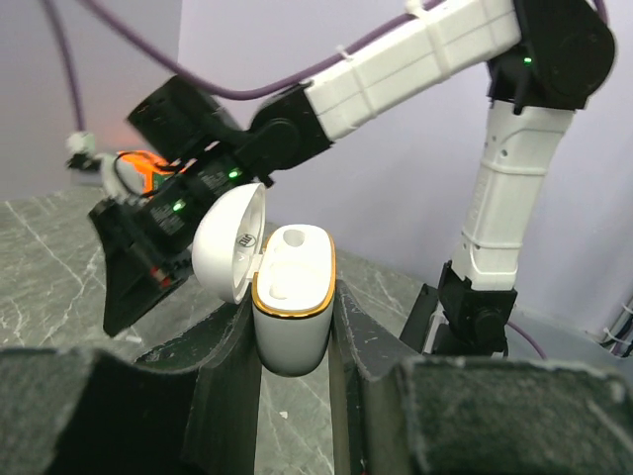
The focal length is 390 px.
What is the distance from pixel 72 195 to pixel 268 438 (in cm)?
64.5

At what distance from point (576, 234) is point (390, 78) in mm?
521

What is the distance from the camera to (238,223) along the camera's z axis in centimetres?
10.4

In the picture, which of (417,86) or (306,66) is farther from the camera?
(306,66)

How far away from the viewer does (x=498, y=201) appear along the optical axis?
383mm

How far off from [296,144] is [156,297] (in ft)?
0.615

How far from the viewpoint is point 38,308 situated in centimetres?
46.0

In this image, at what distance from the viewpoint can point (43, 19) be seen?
2.053 ft

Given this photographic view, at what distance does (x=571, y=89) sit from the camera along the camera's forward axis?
0.319m

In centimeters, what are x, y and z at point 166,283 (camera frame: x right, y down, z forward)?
(-13.4, 3.9, 34.9)

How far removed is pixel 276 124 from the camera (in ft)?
1.038

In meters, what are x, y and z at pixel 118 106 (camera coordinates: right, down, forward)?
(-0.413, -0.280, 0.804)

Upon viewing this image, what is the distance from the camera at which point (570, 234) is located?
0.657 m

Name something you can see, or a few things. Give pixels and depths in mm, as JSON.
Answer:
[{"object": "white charging case", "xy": [292, 298], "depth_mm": 106}]

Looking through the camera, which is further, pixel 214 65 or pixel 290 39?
pixel 214 65

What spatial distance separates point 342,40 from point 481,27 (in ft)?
1.505

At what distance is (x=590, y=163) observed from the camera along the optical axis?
0.613 metres

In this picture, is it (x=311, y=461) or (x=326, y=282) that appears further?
(x=311, y=461)
